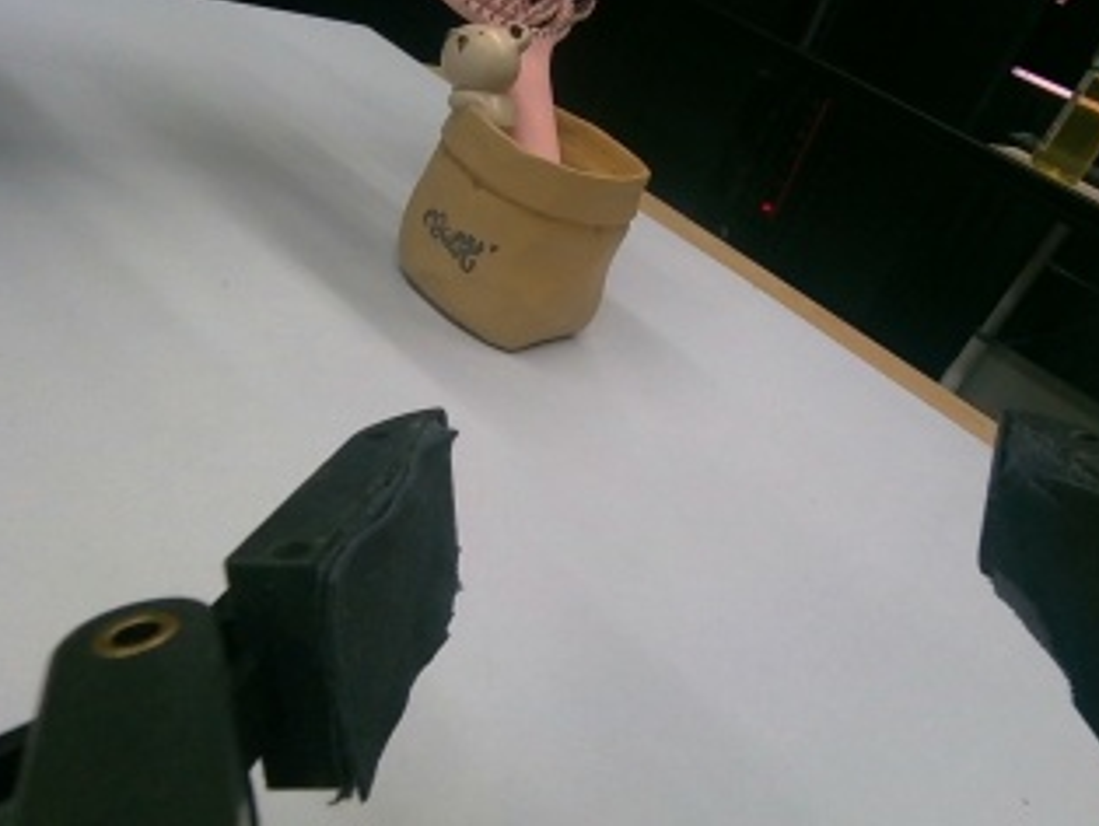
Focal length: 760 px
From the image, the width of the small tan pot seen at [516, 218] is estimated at 77mm.
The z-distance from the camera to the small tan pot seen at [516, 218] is 266mm.
